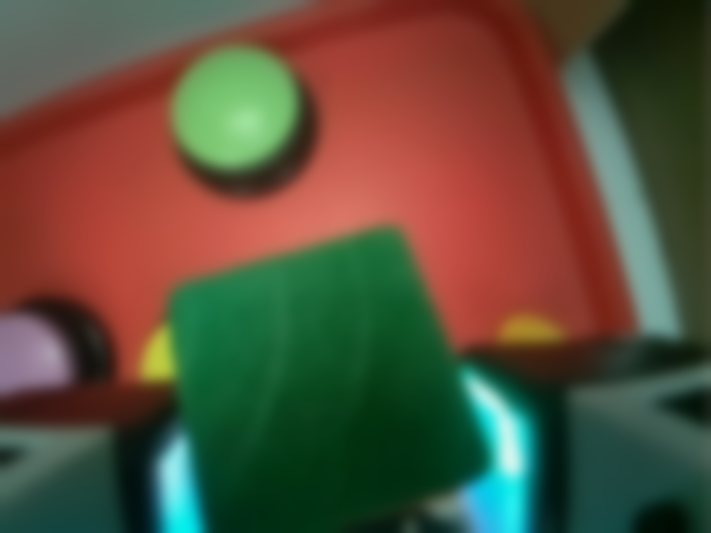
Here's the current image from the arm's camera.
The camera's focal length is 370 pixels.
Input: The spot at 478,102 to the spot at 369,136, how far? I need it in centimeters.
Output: Approximately 7.2 centimetres.
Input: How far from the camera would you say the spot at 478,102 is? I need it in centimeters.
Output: Approximately 22.6 centimetres.
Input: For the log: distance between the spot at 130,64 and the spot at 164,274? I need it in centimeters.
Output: Approximately 13.6 centimetres.
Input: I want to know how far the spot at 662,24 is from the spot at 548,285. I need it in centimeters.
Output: Approximately 16.0 centimetres.
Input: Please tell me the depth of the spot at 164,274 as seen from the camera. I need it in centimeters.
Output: Approximately 22.6 centimetres.
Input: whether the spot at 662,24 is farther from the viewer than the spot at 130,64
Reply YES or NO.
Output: NO.
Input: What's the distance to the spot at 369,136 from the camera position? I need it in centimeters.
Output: Approximately 22.6 centimetres.
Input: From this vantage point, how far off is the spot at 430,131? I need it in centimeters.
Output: Approximately 22.5 centimetres.
